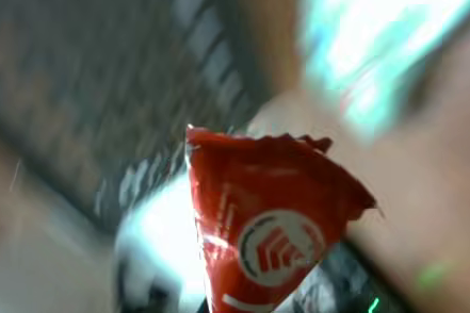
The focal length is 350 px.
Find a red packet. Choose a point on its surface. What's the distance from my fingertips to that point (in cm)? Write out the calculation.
Where the fingertips would meet: pixel (233, 304), depth ≈ 9.5 cm
Red packet: pixel (263, 237), depth ≈ 6.1 cm
Ahead = object depth − fingertip depth = 6.1 − 9.5 = -3.4 cm
Right of the fingertips ≈ 0.5 cm
Down from the fingertips ≈ -2.4 cm
Total distance = √(ahead² + right² + down²) = √((-3.4)² + 0.5² + (-2.4)²) = 4.2 cm
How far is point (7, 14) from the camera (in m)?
0.273
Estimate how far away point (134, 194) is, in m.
0.420
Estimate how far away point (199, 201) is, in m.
0.066
